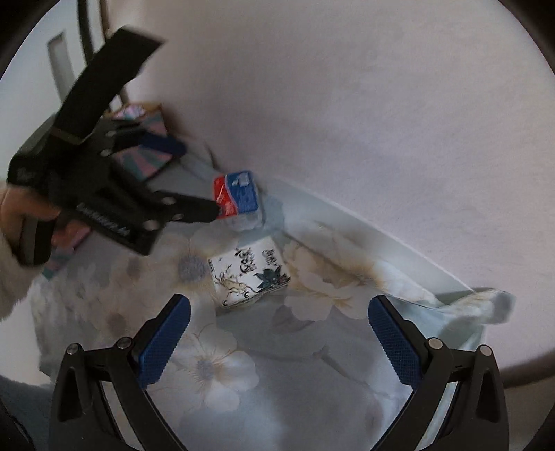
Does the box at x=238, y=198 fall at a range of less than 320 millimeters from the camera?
yep

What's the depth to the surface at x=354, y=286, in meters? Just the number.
0.180

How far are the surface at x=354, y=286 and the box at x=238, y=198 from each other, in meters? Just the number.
0.140

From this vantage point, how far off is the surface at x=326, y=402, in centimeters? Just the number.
12.7

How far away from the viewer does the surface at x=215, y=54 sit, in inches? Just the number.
5.9

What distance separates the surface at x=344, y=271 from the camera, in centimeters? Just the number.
18.8

